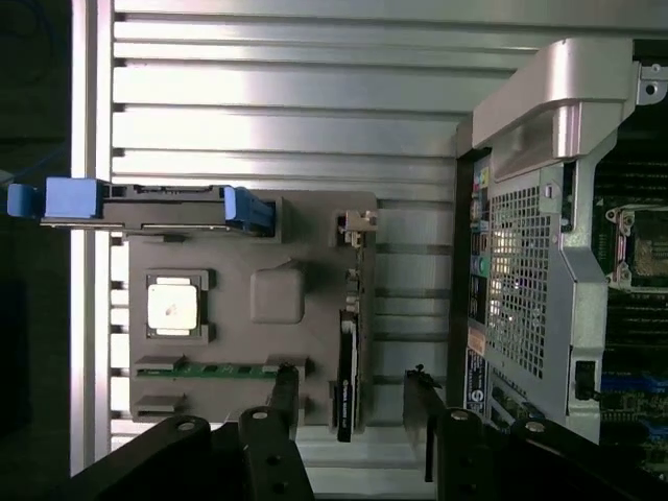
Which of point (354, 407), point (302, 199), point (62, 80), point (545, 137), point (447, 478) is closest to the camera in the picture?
point (447, 478)

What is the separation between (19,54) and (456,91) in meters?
1.386

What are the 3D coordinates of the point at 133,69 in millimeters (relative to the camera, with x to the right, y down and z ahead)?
(-180, -167, 366)

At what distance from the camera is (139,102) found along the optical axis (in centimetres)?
36.7

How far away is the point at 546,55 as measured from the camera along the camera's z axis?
20.7 centimetres

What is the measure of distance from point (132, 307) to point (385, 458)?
26.7 cm

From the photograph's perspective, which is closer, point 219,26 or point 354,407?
point 354,407

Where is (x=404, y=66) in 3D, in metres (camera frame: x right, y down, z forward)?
(0.063, -0.168, 0.364)

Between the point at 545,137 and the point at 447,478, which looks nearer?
the point at 447,478

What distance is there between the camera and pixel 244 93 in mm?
365

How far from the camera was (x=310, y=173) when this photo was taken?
36.8cm

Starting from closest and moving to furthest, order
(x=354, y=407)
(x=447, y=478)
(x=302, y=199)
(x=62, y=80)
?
(x=447, y=478) < (x=354, y=407) < (x=302, y=199) < (x=62, y=80)

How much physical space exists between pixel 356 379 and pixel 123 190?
19.3 centimetres

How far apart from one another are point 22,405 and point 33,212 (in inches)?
52.58

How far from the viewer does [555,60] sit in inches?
7.98

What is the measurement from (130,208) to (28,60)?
136.1 centimetres

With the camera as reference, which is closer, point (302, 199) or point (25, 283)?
point (302, 199)

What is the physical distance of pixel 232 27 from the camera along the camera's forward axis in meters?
0.364

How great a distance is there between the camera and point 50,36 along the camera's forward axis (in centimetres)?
118.0

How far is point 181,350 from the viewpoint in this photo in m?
0.364

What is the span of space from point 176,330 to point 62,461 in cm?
122.0

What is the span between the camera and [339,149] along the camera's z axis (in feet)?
1.202

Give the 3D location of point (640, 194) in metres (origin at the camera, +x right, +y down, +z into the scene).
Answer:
(0.262, -0.052, 0.347)
